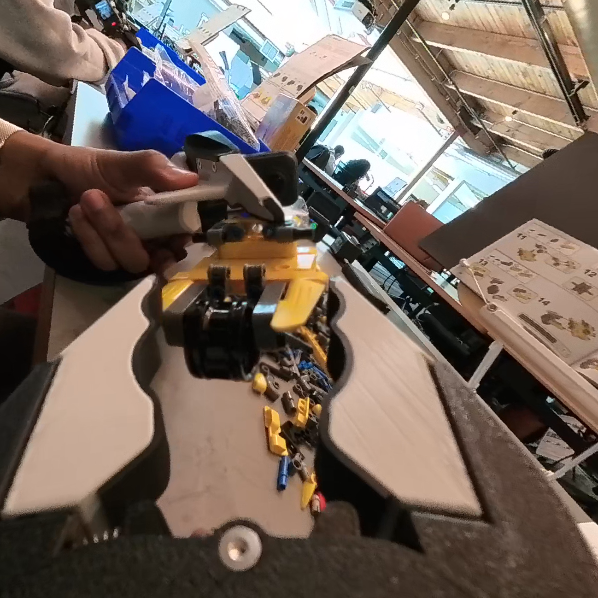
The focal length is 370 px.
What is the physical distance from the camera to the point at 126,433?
2.68 inches

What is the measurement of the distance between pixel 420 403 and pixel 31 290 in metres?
1.061

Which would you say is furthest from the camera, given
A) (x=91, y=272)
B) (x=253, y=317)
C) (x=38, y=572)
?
(x=91, y=272)

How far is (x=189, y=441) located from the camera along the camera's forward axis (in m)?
0.195

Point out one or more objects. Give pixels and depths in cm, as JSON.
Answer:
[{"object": "open instruction booklet", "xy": [582, 313], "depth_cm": 46.8}]

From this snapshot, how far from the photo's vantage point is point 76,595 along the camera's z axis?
0.042 m

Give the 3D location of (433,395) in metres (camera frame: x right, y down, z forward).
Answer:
(0.029, 0.022, 0.087)

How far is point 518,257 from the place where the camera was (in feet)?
1.776

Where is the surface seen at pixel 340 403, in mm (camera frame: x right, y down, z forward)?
(8, 23, 82)

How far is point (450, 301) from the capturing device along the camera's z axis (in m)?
2.014

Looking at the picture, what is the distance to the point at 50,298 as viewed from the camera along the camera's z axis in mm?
210

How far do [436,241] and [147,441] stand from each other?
607 millimetres

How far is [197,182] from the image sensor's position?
20.9 cm

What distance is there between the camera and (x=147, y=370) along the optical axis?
0.084m

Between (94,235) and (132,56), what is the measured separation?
0.518 metres

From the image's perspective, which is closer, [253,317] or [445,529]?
[445,529]
